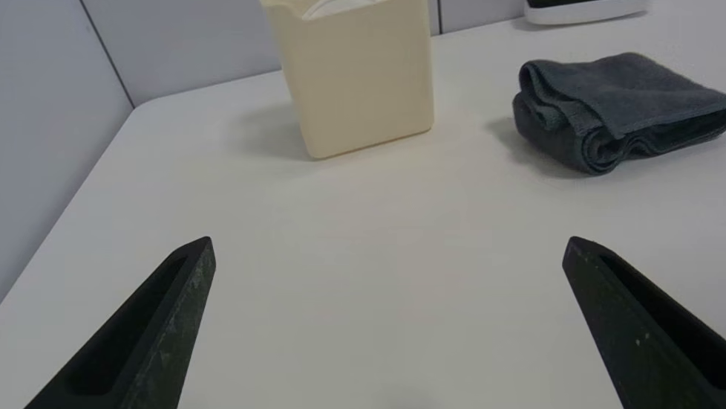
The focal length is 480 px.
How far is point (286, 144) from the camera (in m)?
0.435
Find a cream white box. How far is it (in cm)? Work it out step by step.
Pixel: (351, 35)
Edges: (284, 75), (431, 67)
Size in pixels = √((431 − 284)² + (75 − 67)²) = 147 px
Actual size ≈ 10.9 cm
Depth = focal length × actual size / size in pixels = 480 × 10.9 / 147 = 35.6 cm
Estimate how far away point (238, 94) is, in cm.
56.5
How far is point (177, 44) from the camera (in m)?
0.579
